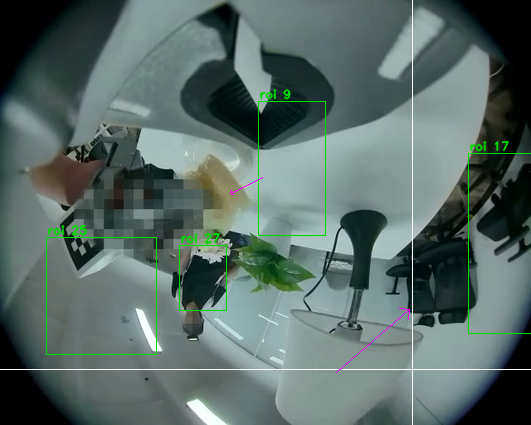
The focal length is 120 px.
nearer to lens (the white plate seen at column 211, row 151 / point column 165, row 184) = Point column 165, row 184
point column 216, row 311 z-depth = 211 cm
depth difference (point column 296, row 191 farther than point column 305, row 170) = 5 cm
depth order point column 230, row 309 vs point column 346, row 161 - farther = Point column 230, row 309
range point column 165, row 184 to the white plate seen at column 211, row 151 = 13 cm
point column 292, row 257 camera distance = 221 cm
